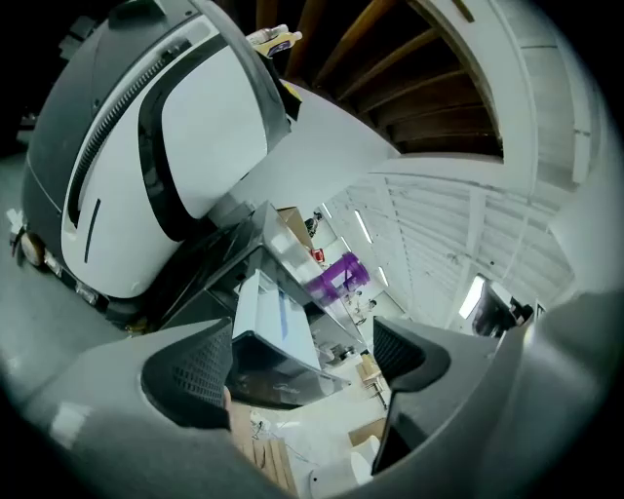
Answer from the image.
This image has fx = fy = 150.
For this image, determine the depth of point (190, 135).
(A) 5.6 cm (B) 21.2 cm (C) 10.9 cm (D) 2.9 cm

(B)

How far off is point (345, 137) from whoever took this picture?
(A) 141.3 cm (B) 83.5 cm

(A)

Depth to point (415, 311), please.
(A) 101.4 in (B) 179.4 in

(B)

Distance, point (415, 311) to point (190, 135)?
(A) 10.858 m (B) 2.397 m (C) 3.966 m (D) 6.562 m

(D)

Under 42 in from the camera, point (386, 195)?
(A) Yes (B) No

(B)

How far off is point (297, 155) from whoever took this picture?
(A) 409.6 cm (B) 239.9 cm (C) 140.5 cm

(C)

